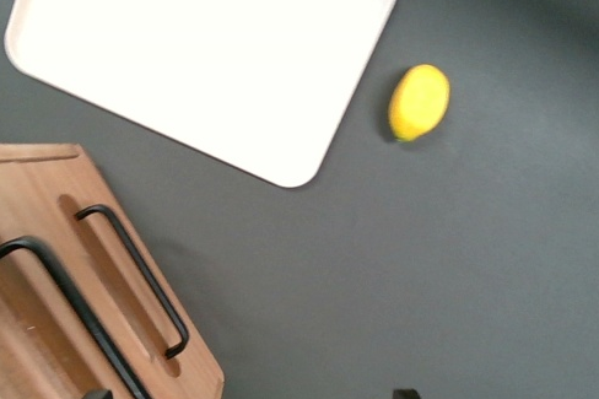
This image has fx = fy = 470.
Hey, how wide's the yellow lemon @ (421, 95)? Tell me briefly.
About 0.059 m across.
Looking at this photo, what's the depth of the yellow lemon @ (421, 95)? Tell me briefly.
0.511 m.
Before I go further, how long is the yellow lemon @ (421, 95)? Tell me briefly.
Roughly 0.084 m.
